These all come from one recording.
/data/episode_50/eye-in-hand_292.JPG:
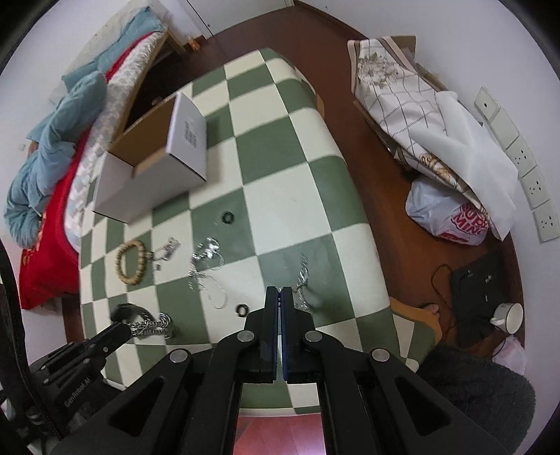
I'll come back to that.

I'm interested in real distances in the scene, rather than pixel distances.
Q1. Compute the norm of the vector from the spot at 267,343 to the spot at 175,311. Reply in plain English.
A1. Best guess: 19.9 cm.

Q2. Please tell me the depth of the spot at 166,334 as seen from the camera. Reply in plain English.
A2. The depth is 22.5 cm.

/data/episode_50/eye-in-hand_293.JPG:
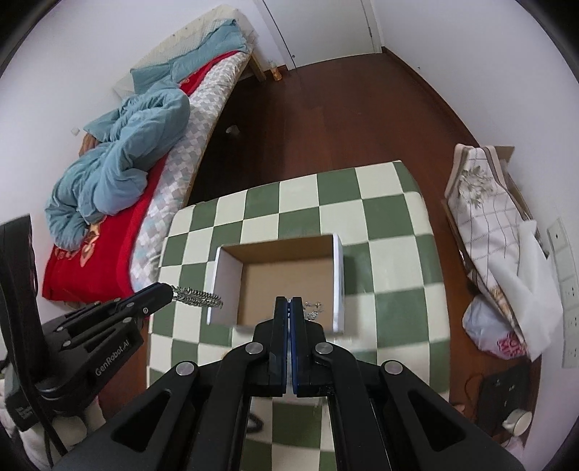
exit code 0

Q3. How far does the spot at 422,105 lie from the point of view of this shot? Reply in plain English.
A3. About 97.0 cm from the camera.

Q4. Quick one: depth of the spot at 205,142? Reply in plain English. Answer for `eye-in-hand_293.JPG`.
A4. The camera is 75.2 cm from the spot at 205,142.

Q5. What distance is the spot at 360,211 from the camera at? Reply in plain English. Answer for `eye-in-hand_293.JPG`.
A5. Estimated at 35.6 cm.

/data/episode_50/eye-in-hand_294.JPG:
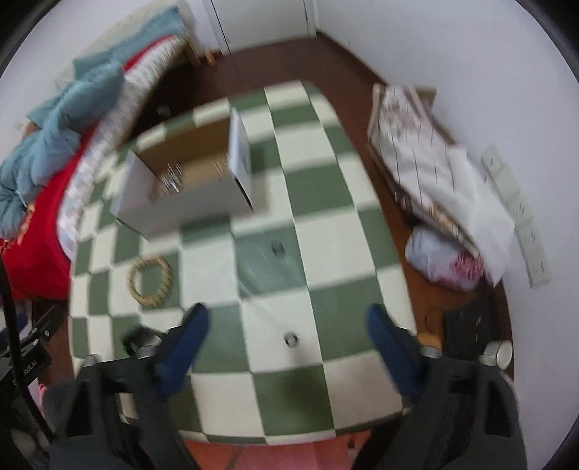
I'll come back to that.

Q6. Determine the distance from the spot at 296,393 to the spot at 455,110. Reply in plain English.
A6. Estimated: 93.1 cm.

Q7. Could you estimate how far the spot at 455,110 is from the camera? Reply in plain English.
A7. The camera is 51.8 cm from the spot at 455,110.

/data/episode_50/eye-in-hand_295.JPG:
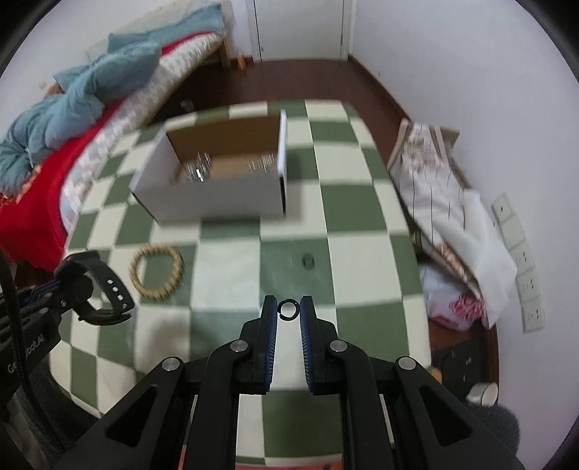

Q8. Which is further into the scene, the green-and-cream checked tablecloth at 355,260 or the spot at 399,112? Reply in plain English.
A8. The spot at 399,112 is more distant.

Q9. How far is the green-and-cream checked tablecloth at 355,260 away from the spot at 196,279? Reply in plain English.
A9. Estimated: 17.7 cm.

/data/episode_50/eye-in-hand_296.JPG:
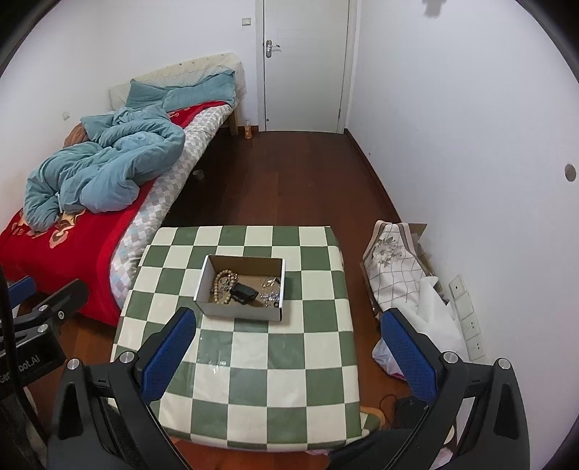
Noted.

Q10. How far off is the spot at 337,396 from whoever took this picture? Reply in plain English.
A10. Depth: 36.2 cm.

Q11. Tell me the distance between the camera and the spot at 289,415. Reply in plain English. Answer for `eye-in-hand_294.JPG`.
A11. It's roughly 18.7 cm from the lens.

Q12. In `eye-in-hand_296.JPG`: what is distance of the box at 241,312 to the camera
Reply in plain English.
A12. I'd estimate 44.6 cm.

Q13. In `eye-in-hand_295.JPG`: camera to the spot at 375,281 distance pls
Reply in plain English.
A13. The spot at 375,281 sits about 22.6 cm away.

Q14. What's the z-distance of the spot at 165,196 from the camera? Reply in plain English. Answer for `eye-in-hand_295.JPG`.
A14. Roughly 22.2 cm from the viewpoint.

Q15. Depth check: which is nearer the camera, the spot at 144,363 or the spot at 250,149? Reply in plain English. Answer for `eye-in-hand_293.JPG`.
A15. The spot at 144,363 is closest.

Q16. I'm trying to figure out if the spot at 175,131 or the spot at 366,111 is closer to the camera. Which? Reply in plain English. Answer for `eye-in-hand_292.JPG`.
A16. The spot at 175,131, it seems.

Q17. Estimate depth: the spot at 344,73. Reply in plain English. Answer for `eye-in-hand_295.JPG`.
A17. Roughly 144.1 cm.

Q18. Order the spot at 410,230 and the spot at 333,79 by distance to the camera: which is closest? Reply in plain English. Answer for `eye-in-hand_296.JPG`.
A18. Pretty sure it's the spot at 410,230.

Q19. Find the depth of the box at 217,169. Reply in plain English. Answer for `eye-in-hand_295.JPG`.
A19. Close to 30.5 cm.

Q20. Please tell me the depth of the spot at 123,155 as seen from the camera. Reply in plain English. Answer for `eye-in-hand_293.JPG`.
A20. Somewhere near 45.0 cm.

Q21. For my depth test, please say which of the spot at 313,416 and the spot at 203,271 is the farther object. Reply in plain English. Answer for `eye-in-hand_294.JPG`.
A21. the spot at 203,271

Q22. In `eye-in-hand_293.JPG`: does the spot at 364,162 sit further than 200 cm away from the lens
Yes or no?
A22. no

